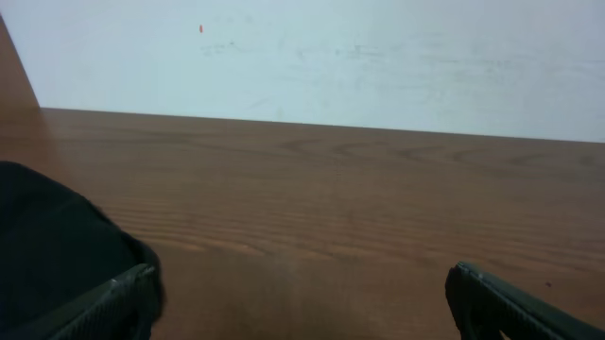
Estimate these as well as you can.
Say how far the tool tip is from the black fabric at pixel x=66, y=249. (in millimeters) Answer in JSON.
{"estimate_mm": 237}
